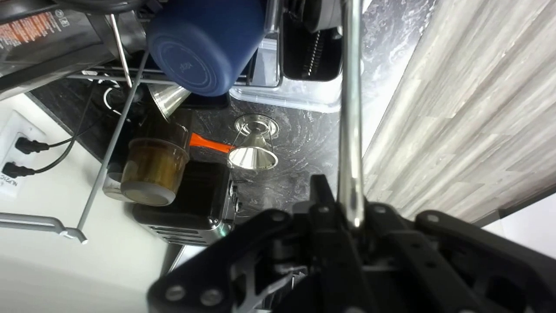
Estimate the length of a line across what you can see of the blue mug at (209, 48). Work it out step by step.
Actual size ≈ 9.8 cm
Endpoints: (148, 48), (256, 48)
Apparent size = 256 − 148 = 108 px
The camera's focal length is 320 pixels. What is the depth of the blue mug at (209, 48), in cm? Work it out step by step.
Distance from the camera = focal length × actual size / apparent size = 320 × 9.8 / 108 = 29.0 cm
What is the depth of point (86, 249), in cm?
73.9
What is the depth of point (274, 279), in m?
0.120
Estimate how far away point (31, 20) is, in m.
0.278
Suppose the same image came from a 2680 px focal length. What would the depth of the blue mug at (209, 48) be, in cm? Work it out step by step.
Distance from the camera = focal length × actual size / apparent size = 2680 × 9.8 / 108 = 243.2 cm
